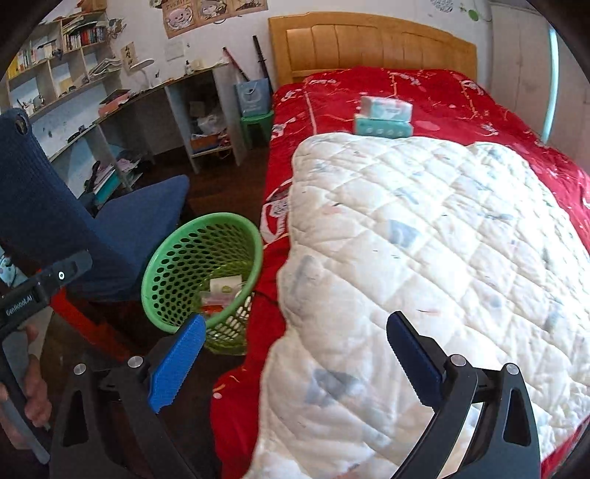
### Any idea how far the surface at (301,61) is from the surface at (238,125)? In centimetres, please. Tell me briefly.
The distance of the surface at (301,61) from the surface at (238,125) is about 68.4 cm.

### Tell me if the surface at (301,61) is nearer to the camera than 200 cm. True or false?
True.

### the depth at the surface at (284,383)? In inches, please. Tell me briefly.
Looking through the camera, the surface at (284,383) is about 7.3 in away.

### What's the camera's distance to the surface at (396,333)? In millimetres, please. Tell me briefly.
The surface at (396,333) is at a depth of 95 mm.

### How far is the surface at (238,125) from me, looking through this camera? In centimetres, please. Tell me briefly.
The surface at (238,125) is at a depth of 145.3 cm.

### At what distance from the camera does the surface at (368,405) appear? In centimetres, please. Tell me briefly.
The surface at (368,405) has a depth from the camera of 15.2 cm.

